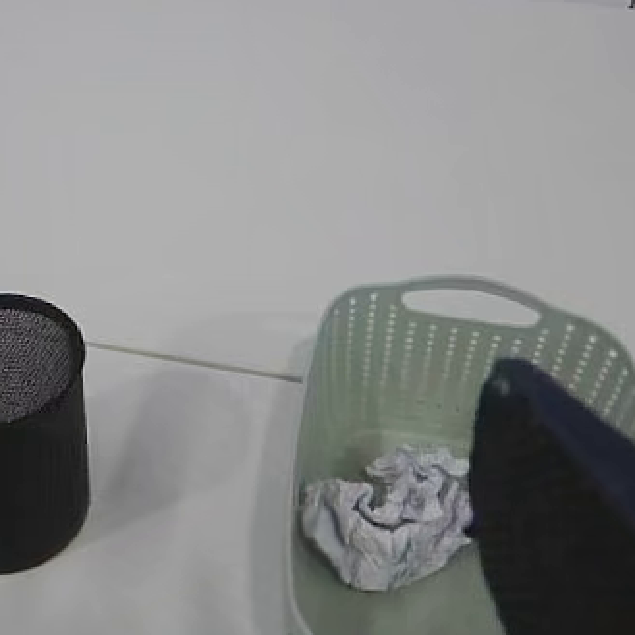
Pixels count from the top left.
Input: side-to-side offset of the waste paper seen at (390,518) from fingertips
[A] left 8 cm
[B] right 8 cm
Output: [B] right 8 cm
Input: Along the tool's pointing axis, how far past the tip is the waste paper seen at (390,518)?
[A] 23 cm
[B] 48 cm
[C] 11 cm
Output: [A] 23 cm
